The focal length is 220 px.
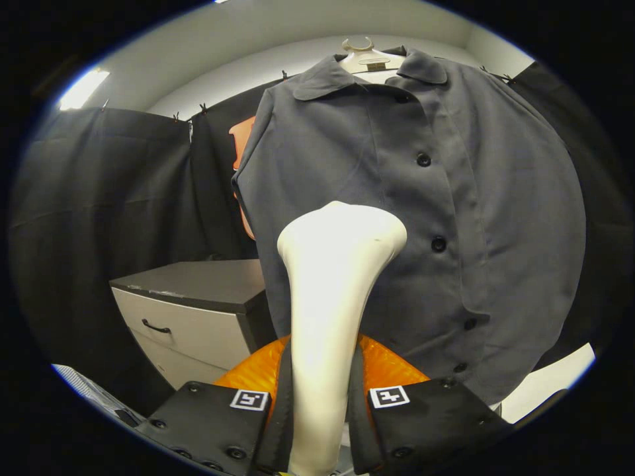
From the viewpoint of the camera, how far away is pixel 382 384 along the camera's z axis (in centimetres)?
7.3

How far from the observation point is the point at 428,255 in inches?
7.57

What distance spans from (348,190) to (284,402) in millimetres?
216

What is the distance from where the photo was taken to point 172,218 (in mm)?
938

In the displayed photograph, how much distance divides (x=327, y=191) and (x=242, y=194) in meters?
0.097

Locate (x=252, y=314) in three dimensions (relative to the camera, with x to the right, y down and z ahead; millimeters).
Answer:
(-87, 115, 261)

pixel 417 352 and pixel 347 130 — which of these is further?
pixel 347 130

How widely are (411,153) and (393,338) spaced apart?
231 millimetres

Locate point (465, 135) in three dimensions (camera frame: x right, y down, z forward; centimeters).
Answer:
(16.4, -13.5, 17.2)

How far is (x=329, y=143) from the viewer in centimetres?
23.2

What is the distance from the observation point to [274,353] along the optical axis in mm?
106

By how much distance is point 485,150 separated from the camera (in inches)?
6.52

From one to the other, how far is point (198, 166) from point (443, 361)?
1394mm

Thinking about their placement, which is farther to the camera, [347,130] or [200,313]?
[200,313]

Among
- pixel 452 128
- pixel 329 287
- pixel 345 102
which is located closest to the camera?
pixel 329 287

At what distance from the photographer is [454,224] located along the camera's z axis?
0.180m

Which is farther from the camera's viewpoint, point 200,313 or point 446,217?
point 200,313

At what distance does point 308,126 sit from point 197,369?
58.0cm

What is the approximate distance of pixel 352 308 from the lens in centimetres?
11.4

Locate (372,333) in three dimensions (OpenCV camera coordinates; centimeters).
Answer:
(6.0, 12.1, 21.3)

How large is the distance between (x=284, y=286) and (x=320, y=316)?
12.7 cm

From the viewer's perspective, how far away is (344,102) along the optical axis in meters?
0.223

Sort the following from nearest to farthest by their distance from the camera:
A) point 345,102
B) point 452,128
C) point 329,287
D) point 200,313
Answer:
1. point 329,287
2. point 452,128
3. point 345,102
4. point 200,313
